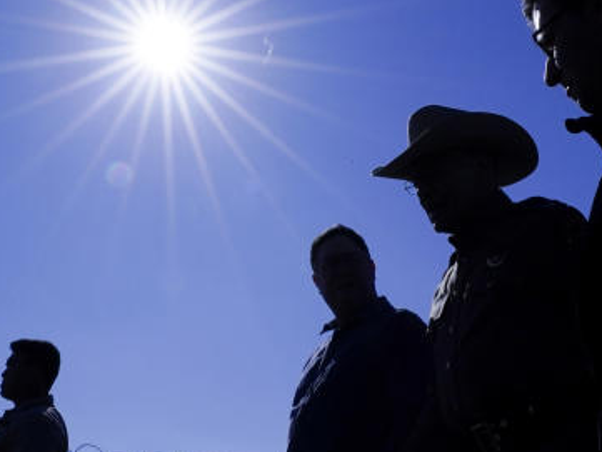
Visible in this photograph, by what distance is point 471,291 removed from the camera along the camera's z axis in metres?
2.75

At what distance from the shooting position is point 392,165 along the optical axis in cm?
313

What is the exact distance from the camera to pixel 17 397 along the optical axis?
4486mm

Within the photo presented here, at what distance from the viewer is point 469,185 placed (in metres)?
3.03

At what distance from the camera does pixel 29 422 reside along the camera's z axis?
4.22 m

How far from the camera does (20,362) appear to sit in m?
4.52

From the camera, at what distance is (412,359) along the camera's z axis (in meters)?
3.54

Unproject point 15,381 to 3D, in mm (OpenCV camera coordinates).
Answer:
(-1434, 782, 4480)

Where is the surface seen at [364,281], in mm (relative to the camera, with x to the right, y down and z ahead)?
(252, 229, 3829)

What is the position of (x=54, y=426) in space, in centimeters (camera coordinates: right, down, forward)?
(-118, 96, 427)

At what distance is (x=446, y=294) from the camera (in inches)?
119

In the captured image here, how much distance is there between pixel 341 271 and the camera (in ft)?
12.6
